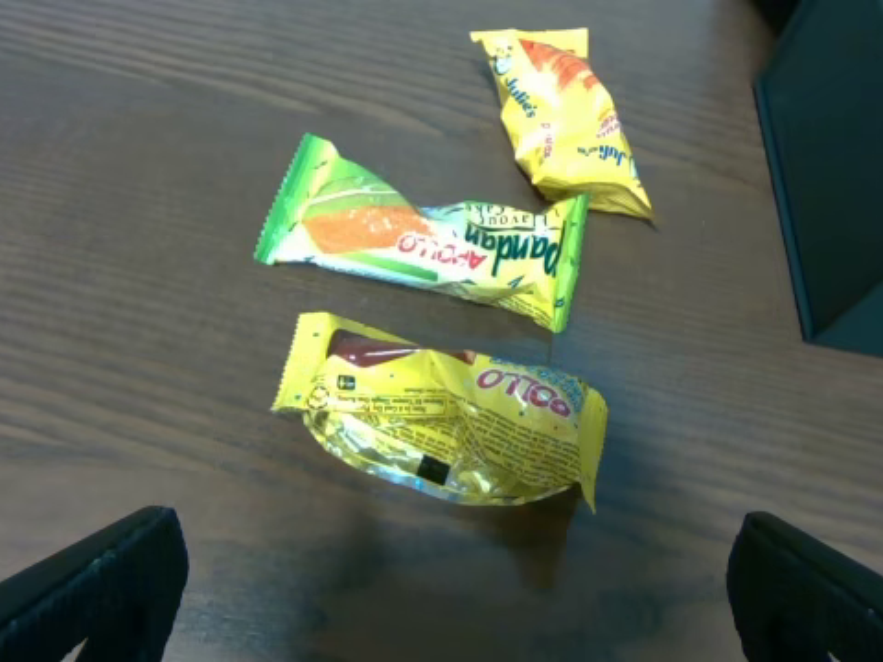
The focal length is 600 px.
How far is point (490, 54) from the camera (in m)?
0.281
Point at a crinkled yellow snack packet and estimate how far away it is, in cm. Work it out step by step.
Position in the image: (475, 429)
Edges: (282, 380), (598, 459)
Span in the image = sqrt((598 - 282)^2 + (459 - 380)^2) = 326 px
Physical span: about 10.3 cm
Depth = focal length * physical span / span in the image = 600 * 10.3 / 326 = 19.0 cm
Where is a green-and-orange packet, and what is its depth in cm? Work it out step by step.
Position in the image: (492, 254)
Edges: (278, 194), (578, 265)
Span in the image = sqrt((578 - 278)^2 + (265 - 194)^2) = 308 px
Physical span: about 12.0 cm
Depth = focal length * physical span / span in the image = 600 * 12.0 / 308 = 23.4 cm
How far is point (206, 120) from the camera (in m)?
0.277
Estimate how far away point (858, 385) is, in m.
0.237
